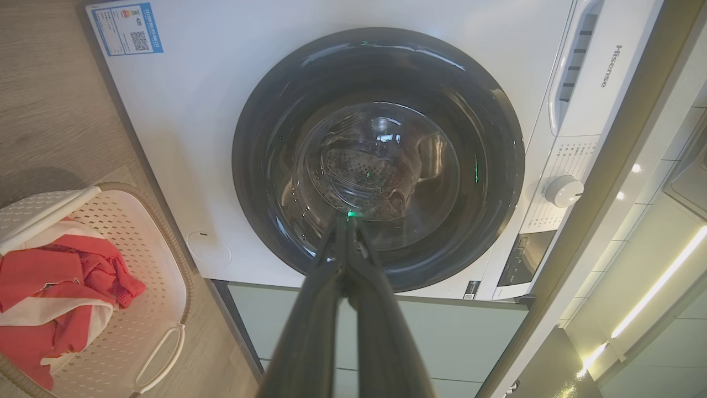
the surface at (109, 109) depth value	47.0 centimetres
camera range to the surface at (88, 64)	43.0 centimetres
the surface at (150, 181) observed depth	55.1 centimetres
